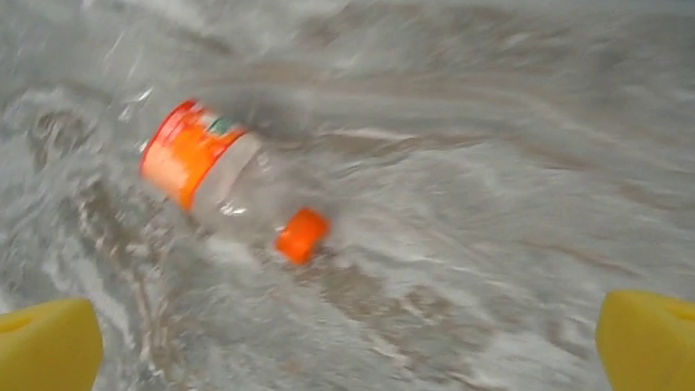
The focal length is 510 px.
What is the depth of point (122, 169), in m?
0.349
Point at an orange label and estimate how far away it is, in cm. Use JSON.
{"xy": [195, 135], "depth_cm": 29.0}
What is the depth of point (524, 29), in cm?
35.1
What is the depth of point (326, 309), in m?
0.290
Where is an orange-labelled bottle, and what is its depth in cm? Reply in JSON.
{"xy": [213, 165], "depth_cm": 28.5}
